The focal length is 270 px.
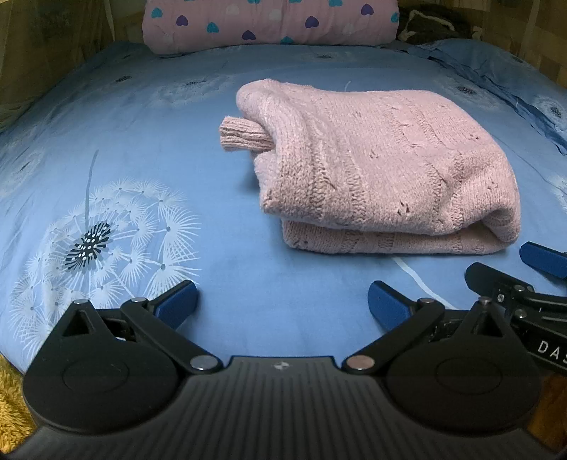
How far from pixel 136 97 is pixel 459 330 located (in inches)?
24.83

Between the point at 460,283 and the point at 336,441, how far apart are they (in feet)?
0.52

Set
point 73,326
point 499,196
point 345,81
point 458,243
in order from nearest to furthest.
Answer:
1. point 73,326
2. point 499,196
3. point 458,243
4. point 345,81

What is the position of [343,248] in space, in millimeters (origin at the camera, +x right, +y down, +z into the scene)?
(38, 19, 164)

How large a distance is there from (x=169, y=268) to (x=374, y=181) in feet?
0.47

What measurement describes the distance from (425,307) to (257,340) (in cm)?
9.0

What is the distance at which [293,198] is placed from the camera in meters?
0.13

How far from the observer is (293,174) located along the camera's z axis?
0.13 metres

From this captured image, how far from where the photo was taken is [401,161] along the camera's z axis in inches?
6.24

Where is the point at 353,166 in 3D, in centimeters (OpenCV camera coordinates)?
(3.9, -3.0, 14.3)

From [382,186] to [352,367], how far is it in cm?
10.7

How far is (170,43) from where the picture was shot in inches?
27.55

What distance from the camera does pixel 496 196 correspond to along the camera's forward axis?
12.8 cm

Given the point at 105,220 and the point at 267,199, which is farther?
the point at 105,220

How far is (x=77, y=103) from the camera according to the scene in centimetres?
53.4

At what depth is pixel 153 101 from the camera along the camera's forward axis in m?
0.43

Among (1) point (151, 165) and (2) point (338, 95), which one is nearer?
(2) point (338, 95)

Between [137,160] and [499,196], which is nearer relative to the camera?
[499,196]

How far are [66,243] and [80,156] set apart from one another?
0.741 feet

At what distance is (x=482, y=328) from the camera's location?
0.228 feet

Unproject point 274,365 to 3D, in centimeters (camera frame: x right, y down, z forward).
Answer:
(-0.3, 3.7, 5.9)

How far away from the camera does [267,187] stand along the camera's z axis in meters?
0.13

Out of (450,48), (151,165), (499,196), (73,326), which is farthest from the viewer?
(450,48)
